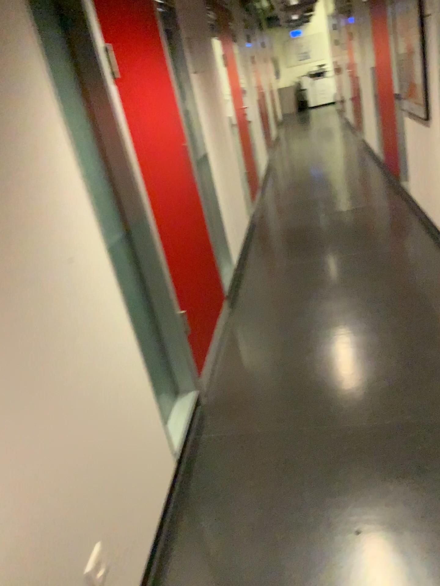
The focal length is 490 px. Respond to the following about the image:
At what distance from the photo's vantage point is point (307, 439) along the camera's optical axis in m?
2.03

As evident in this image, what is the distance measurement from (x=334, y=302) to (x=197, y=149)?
135 cm

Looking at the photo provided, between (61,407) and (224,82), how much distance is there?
4175mm

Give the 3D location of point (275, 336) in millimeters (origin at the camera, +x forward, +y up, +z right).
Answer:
(2855, -292, 328)

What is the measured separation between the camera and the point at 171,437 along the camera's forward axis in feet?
6.75

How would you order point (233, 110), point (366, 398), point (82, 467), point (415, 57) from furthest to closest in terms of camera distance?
point (233, 110)
point (415, 57)
point (366, 398)
point (82, 467)

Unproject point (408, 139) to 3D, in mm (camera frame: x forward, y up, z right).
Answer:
(3895, 1173, 1507)

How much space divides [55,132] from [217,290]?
1.97 meters

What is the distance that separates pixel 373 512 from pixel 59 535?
1035 mm

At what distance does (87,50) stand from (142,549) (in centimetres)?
173

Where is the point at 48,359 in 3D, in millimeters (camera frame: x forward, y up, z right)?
(1198, -179, -419)

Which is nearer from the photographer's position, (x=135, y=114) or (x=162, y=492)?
(x=162, y=492)

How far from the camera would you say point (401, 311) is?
2.80 m

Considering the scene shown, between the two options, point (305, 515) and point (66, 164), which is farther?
point (305, 515)

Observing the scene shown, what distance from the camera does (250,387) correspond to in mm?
2465

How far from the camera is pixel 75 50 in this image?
5.82 feet

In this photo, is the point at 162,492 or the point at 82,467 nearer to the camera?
the point at 82,467

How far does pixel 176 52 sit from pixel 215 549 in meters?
2.79

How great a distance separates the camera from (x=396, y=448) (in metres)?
1.88

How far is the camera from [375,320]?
109 inches

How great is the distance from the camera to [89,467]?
1316 millimetres

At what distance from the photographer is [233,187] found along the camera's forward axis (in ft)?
14.6

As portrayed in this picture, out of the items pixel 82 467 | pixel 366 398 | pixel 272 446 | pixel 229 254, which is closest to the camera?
pixel 82 467
